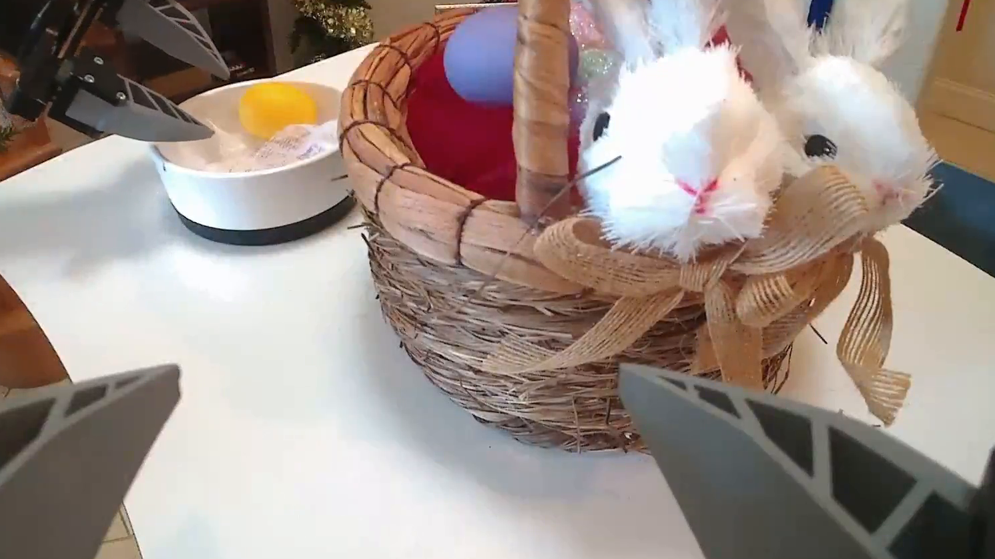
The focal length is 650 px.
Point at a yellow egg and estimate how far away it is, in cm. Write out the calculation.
Location: (272, 106)
Opposite edges: (239, 119), (309, 95)
Size in pixels = √((309 - 239)² + (119 - 95)²) = 74 px
Actual size ≈ 5.1 cm
Depth = focal length · actual size / size in pixels = 650 · 5.1 / 74 = 44.8 cm
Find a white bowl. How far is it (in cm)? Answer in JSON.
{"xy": [254, 207], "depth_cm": 36.5}
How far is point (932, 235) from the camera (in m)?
1.295
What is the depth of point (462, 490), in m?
0.244
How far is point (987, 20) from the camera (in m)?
1.793
